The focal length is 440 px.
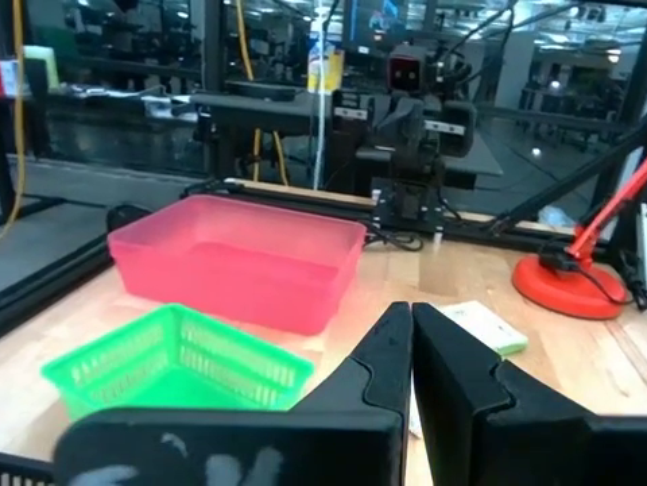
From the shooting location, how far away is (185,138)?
3.447 metres

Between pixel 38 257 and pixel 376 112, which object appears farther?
pixel 38 257

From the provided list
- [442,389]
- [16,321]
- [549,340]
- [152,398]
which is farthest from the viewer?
[549,340]

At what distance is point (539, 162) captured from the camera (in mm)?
3185

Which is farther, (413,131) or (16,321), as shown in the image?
(413,131)

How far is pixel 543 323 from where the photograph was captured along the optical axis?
0.512m

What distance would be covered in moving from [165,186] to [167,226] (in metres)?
2.959

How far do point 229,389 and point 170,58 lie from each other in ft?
11.426

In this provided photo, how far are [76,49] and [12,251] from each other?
186.6cm

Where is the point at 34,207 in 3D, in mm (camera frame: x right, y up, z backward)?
(-1742, 216, -2785)

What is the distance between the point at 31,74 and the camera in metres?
2.015

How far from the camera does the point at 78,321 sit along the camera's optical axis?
44.9cm

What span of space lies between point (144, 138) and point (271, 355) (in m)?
3.526

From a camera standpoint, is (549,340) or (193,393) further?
(549,340)

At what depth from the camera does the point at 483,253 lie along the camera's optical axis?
2.309 feet

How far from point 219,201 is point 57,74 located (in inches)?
76.32

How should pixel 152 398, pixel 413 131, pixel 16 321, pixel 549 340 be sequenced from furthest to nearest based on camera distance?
1. pixel 413 131
2. pixel 549 340
3. pixel 16 321
4. pixel 152 398

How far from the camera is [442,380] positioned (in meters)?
0.068

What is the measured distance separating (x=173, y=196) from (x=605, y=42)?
3243 millimetres

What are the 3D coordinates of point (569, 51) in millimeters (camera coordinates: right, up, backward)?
(1764, 1370, -2973)

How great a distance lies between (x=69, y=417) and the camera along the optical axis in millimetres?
336

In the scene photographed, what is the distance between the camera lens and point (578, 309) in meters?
0.523

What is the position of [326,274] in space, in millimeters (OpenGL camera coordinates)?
(6, -42, -583)
